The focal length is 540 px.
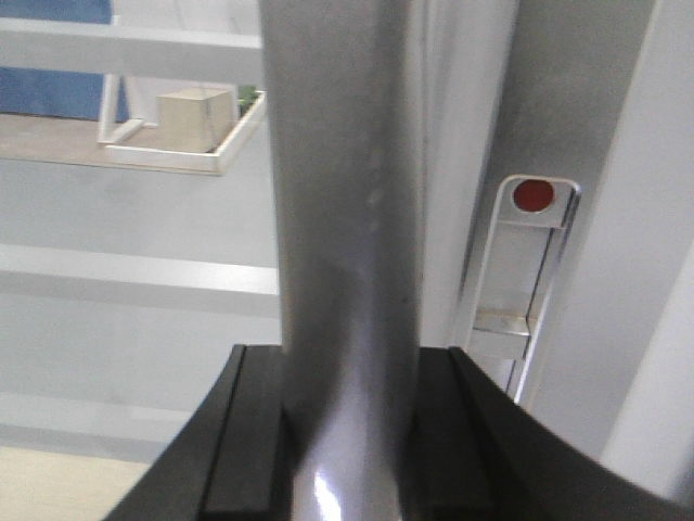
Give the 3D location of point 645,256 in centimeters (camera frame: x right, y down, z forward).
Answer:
(10.3, 0.4, 18.1)

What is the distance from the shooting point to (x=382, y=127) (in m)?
0.065

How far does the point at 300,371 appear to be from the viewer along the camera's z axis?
79 millimetres

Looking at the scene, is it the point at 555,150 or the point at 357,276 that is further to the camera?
the point at 555,150

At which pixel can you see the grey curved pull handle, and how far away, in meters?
[342,194], 0.068 meters

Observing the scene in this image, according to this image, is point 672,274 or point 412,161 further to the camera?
point 672,274

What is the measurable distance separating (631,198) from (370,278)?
139 millimetres

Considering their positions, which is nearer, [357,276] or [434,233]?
[357,276]

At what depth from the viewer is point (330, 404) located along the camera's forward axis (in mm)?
80

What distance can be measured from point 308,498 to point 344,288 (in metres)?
0.039

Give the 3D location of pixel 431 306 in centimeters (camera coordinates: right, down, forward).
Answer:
(3.8, 2.6, 22.4)

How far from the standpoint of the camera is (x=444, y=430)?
0.079 metres

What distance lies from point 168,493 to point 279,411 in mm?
20

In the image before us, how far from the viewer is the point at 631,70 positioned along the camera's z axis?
166mm

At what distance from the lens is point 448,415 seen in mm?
83

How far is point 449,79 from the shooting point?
0.676 ft

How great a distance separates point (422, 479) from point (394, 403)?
0.042ft

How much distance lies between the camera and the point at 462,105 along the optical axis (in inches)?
8.03
